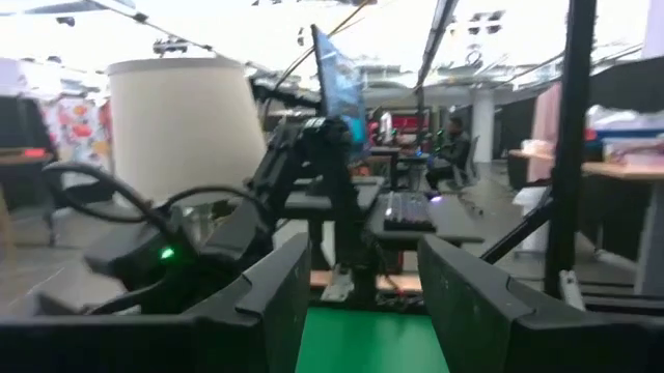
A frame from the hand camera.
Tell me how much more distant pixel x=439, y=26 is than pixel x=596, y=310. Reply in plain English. 2.993 meters behind.
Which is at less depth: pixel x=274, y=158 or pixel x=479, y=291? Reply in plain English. Pixel x=479, y=291 is the nearer one.
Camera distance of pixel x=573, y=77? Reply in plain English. 0.542 meters or so.
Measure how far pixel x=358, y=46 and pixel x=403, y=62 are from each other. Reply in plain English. Roughly 0.703 meters in a straight line.
